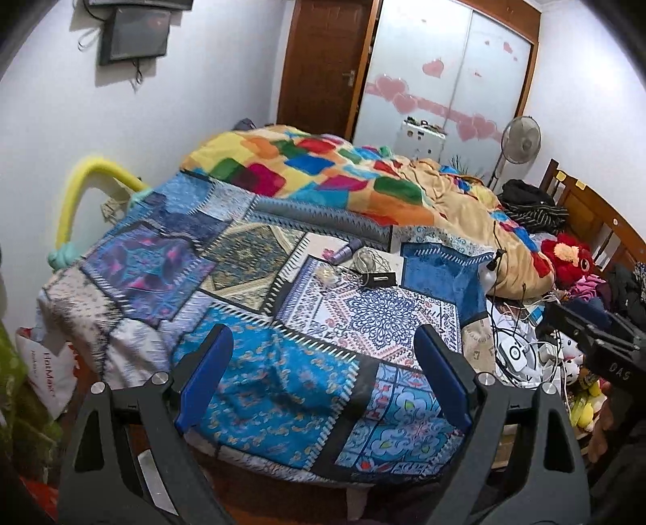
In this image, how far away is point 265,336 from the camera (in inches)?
13.36

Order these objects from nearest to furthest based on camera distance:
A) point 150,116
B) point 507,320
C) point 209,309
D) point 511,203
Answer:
1. point 209,309
2. point 507,320
3. point 150,116
4. point 511,203

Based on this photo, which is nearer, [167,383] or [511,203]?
[167,383]

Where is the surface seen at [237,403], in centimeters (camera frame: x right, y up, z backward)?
(-11.8, -19.6, -28.4)

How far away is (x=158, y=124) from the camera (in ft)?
3.35

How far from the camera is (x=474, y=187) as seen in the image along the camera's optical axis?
1.09 meters

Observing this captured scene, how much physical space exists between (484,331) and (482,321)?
21 mm

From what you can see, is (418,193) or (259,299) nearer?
(259,299)

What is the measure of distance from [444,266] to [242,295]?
46.7 cm

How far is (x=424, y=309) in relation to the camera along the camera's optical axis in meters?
0.42

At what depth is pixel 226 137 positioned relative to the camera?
75.7cm

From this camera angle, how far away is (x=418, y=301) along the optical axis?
0.43 metres

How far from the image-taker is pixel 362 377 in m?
0.31

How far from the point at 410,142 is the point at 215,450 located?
6.457 feet

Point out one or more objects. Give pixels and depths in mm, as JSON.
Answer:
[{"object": "bed", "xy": [258, 364], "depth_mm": 305}]

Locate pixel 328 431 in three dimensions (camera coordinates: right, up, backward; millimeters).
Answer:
(6, -242, -292)

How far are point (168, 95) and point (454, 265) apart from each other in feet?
5.31

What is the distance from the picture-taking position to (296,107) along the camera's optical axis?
2453mm
